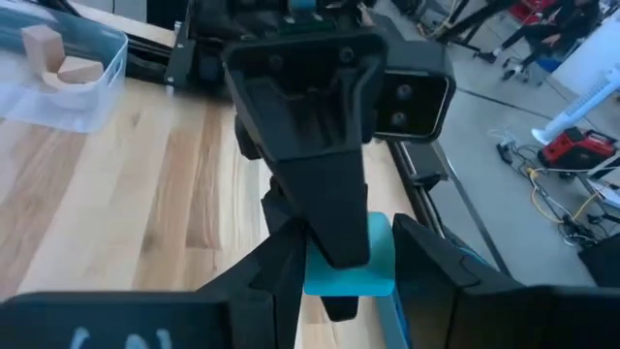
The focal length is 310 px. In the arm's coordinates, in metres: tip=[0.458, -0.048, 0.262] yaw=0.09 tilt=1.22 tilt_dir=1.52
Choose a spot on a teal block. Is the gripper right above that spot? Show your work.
Teal block: pixel (366, 280)
Going straight down, the gripper lands at: (346, 228)
Error right in the image ≈ 0.006 m
Error up in the image ≈ -0.018 m
Image right, in the arm's axes = (cos(yaw), sin(yaw)) = (cos(0.09), sin(0.09)) = (0.996, 0.090)
Image up, in the arm's axes = (-sin(yaw), cos(yaw)) = (-0.090, 0.996)
Move = error right × image right + error up × image up = 0.006 × (0.996, 0.090) + (-0.018) × (-0.090, 0.996) = (0.008, -0.017) m
Goal = tip + move = (0.458, -0.048) + (0.008, -0.017) = (0.466, -0.065) m
Length of the move = √(0.008² + (-0.017)²) = 0.019 m
Lined up (within 0.02 m)? 0.019 < 0.02, so yes
